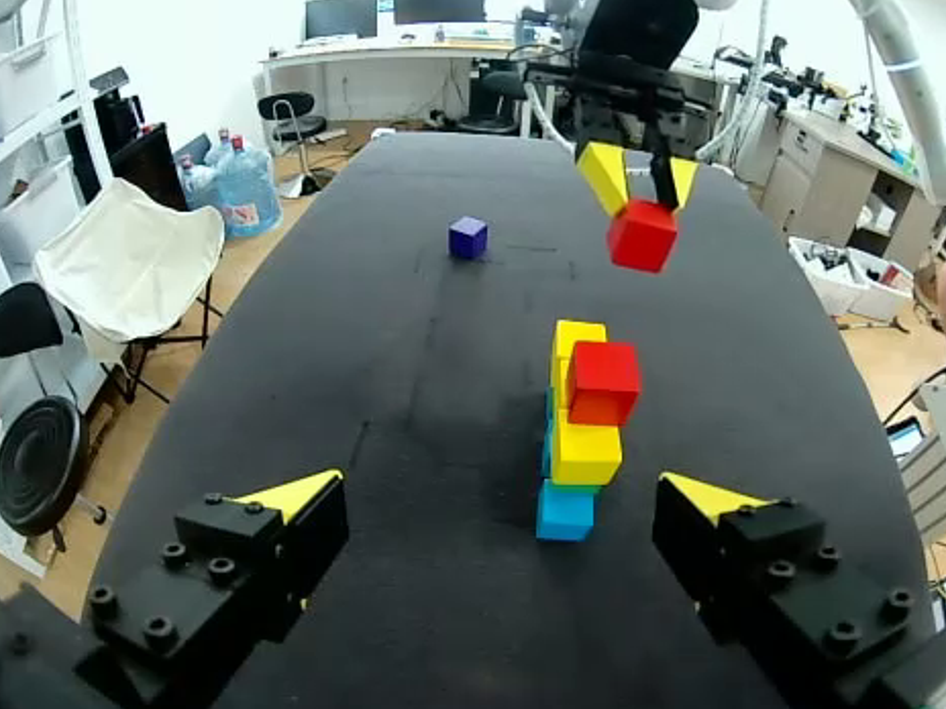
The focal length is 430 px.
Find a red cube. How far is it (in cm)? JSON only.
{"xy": [604, 386], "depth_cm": 19.4}
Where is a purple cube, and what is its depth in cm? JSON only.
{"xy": [467, 233], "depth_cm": 43.9}
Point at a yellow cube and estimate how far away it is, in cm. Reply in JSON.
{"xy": [586, 451], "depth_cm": 19.8}
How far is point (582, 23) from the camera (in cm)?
22.9
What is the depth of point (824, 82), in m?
1.487
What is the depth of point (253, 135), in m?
2.348
